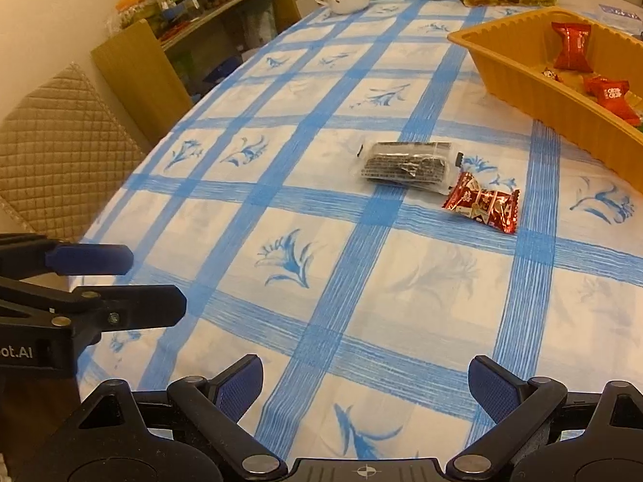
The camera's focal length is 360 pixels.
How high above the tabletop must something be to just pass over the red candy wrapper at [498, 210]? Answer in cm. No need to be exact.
2 centimetres
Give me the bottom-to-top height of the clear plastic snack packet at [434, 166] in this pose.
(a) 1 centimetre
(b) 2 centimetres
b
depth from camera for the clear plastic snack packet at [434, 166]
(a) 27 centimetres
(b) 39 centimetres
a
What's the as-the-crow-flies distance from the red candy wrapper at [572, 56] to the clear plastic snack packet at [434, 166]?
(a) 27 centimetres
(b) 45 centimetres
a
